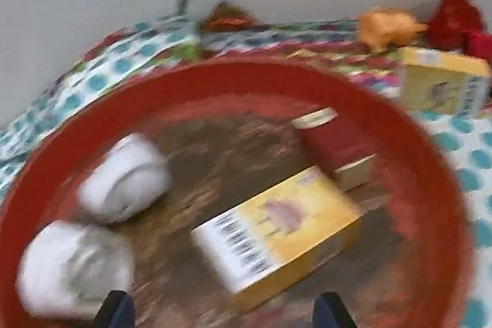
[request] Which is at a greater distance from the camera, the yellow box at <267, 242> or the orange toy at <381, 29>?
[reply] the orange toy
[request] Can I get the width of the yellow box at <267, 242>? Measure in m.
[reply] 0.058 meters
